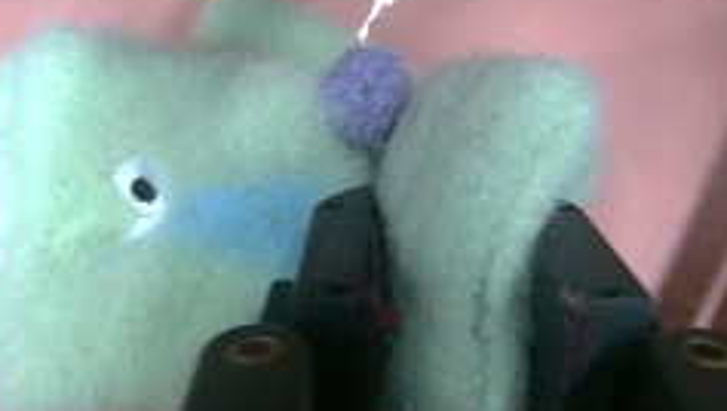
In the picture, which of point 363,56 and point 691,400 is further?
point 363,56

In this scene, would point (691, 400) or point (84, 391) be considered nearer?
point (691, 400)

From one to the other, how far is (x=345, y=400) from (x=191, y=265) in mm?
34

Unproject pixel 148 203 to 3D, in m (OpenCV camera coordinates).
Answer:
(-0.031, 0.000, 0.098)

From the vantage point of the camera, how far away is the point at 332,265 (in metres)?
0.078

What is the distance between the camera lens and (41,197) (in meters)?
0.099

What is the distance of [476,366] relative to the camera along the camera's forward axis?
8.4cm

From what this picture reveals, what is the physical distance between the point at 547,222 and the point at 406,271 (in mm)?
20

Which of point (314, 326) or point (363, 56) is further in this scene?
point (363, 56)

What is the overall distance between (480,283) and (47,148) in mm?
65

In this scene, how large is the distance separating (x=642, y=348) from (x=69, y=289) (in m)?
0.077

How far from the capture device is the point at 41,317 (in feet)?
0.316

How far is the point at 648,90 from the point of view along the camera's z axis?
0.140 meters

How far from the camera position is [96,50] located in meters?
0.099

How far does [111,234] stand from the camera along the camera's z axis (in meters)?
0.098

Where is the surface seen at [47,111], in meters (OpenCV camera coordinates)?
(-0.046, -0.014, 0.098)

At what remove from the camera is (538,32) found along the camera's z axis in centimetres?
14.7

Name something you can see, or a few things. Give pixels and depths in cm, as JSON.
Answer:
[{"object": "small purple pompom", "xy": [366, 96], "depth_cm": 9.2}, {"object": "pale green plush toy", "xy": [130, 256], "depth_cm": 9.7}]
